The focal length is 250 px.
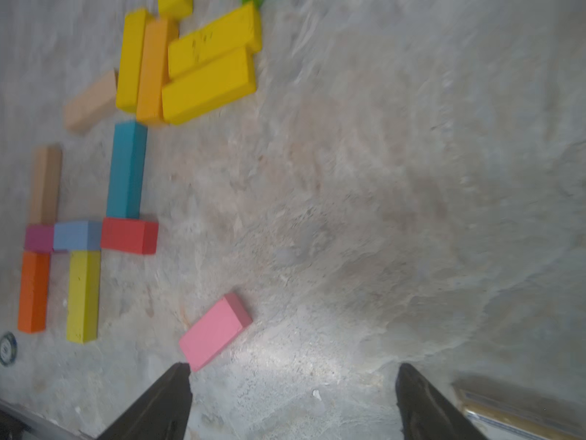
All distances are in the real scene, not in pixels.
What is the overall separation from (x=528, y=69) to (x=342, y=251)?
0.146 meters

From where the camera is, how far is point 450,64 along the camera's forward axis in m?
0.164

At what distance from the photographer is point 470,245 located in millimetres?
149

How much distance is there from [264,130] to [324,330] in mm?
154

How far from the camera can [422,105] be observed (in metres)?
0.167

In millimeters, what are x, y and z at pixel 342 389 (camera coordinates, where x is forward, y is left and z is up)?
(165, -34, -109)

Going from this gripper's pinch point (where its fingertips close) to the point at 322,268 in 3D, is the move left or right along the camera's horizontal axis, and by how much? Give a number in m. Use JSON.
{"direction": "right", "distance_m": 0.022}

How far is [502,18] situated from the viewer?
0.515 feet

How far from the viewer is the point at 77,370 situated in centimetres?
26.2

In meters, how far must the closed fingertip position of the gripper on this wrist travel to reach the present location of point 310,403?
0.105

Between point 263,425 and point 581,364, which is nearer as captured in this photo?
point 581,364

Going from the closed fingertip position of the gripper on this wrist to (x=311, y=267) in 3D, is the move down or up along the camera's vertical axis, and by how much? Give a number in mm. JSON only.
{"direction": "up", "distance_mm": 22}

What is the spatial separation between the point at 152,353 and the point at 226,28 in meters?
0.279

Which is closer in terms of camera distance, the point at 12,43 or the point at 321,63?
the point at 321,63

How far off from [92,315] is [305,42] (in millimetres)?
320

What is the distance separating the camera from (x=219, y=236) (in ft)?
0.703

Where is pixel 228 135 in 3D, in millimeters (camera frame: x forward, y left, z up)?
(221, 57, 69)

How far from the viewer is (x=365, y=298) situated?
167mm

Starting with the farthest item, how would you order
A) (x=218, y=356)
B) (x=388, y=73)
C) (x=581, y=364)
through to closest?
(x=218, y=356)
(x=388, y=73)
(x=581, y=364)

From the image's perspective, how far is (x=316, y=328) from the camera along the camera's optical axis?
0.577ft

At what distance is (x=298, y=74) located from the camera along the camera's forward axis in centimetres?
20.3

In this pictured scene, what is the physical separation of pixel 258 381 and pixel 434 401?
15.1 cm

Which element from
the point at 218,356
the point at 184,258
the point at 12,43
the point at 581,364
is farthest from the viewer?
the point at 12,43

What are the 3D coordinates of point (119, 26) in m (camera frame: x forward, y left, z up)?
(0.294, 0.201, 0.207)

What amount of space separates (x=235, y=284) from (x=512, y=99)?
21.9 centimetres

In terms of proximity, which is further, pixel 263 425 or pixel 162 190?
pixel 162 190

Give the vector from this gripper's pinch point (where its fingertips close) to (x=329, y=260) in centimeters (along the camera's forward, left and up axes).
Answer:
(8.6, -2.7, 2.8)
